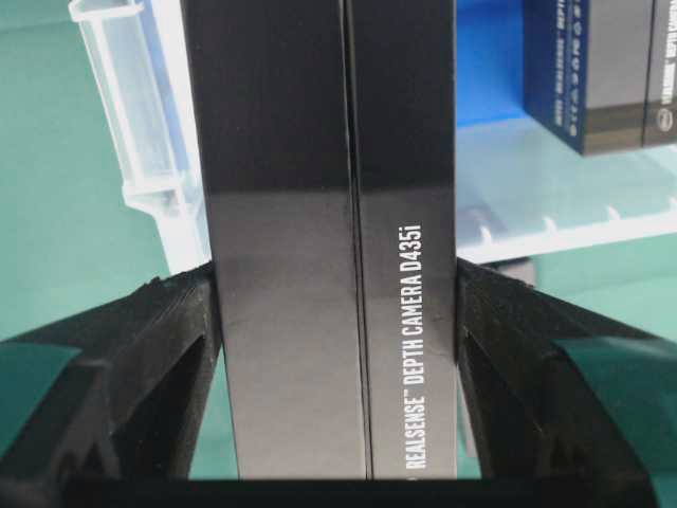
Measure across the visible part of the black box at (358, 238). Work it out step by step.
Physical size ≈ 5.3 cm
Endpoints: (211, 239), (453, 238)
Size in the image = √((453 − 211)² + (239 − 238)²) = 242 px
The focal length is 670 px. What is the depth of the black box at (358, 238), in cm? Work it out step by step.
Depth = focal length × physical size / size in the image = 670 × 5.3 / 242 = 14.7 cm
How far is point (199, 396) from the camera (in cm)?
14.6
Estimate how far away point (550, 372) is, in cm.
9.8
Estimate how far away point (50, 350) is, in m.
0.099
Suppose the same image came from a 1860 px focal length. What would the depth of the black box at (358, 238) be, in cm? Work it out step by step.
Depth = focal length × physical size / size in the image = 1860 × 5.3 / 242 = 40.7 cm
